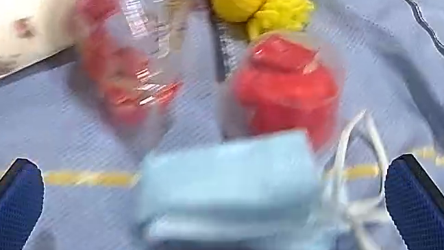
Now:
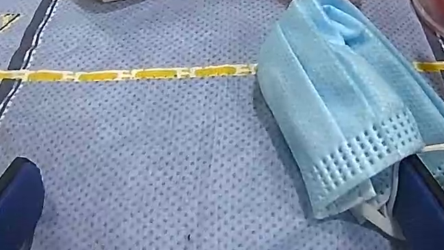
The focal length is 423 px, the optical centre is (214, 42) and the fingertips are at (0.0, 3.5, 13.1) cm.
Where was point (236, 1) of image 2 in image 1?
[43, 104]
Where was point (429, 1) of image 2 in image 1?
[235, 107]
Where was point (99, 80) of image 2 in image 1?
out of view
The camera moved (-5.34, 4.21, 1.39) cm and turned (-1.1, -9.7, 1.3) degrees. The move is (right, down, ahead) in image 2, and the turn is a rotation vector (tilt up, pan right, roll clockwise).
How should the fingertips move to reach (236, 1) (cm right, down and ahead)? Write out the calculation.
In image 1: (43, 104)
Lens distortion: too large to triangulate
Estimated depth ≈ 17.5 cm
Right of the camera = (x − centre x) × depth ÷ focal length = (236 − 214) × 17.5 ÷ 423 = 0.9 cm
Down from the camera = (y − centre y) × depth ÷ focal length = (1 − 42) × 17.5 ÷ 423 = -1.7 cm
Offset = (right, down, depth) − fingertips = (0.9, -1.7, 17.5) − (0.0, 3.5, 13.1) = (0.9, -5.2, 4.4) cm
Between the fingers? no
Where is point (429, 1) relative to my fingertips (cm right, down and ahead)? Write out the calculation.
In image 1: (235, 107)
Lens distortion: too large to triangulate
Estimated depth ≈ 16.3 cm
Right of the camera ≈ 9.2 cm
Down from the camera ≈ -1.7 cm
Offset = (right, down, depth) − fingertips = (9.2, -1.7, 16.3) − (0.0, 3.5, 13.1) = (9.2, -5.2, 3.2) cm
Between the fingers? no
